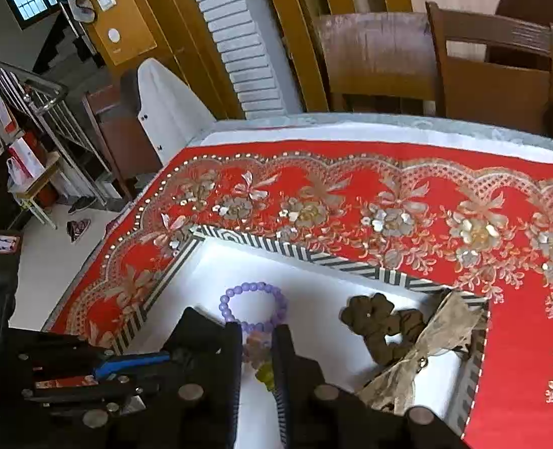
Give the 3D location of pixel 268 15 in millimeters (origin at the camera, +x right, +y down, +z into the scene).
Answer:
(-13, -782, 956)

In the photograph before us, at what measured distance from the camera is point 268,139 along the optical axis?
549 millimetres

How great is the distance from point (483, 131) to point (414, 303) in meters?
0.358

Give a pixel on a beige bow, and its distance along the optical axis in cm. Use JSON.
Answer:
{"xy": [422, 357], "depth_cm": 21.0}

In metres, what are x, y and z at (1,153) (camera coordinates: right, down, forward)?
(-2.882, -0.866, 2.238)

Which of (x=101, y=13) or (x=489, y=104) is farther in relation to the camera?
(x=101, y=13)

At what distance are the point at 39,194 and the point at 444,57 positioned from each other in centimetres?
339.4

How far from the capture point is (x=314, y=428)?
0.215 feet

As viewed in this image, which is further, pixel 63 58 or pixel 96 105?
pixel 63 58

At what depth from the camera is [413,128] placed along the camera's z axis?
462 millimetres

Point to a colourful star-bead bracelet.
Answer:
(261,362)

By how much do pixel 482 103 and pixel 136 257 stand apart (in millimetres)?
881

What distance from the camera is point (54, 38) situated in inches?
111.03

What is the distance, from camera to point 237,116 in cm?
121.9

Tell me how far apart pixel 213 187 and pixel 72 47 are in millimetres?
3840

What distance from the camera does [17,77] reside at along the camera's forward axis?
63.13 inches

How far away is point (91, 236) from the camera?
6.224ft

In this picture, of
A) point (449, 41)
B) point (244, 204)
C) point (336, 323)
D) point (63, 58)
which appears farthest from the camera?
point (63, 58)

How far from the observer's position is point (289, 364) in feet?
0.297
